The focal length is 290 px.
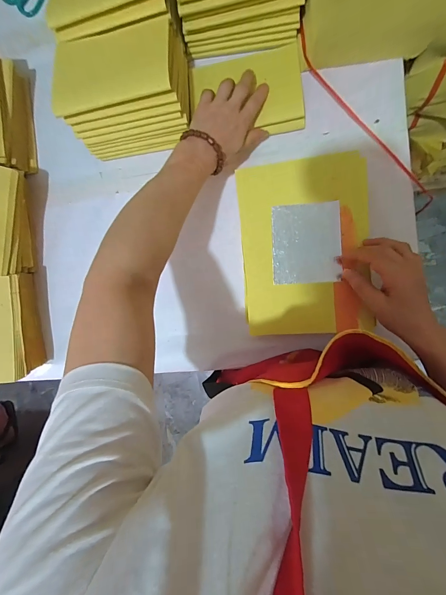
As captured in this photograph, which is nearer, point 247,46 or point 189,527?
point 189,527

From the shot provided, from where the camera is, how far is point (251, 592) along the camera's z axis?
12.4cm

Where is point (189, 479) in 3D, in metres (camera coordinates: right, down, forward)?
(-0.019, 0.105, 0.167)

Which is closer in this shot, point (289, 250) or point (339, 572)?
point (339, 572)

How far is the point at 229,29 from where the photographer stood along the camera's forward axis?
41.6 centimetres

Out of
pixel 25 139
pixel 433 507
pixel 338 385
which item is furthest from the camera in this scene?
pixel 25 139

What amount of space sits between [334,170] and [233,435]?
33.8 centimetres

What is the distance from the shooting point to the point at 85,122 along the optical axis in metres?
0.406

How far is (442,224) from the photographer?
1.219 meters

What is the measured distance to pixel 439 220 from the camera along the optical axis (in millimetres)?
1219

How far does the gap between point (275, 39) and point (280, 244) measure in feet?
1.006

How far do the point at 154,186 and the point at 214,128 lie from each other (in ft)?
0.407

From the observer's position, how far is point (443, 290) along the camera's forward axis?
1.242 m

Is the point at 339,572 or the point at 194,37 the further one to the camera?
the point at 194,37

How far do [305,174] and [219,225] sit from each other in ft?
0.480

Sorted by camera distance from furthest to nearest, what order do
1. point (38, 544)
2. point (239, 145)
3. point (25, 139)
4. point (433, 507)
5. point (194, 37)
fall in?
point (25, 139)
point (194, 37)
point (239, 145)
point (433, 507)
point (38, 544)

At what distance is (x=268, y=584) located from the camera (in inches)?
5.06

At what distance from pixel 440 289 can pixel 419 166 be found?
24.48 inches

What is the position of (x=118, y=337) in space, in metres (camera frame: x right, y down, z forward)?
(-0.079, 0.030, 0.219)

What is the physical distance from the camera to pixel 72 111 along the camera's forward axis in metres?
0.394

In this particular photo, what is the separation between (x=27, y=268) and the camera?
489 millimetres

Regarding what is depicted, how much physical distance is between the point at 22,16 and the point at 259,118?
1.572ft

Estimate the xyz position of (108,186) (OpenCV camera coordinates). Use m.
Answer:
(-0.193, -0.186, 0.486)
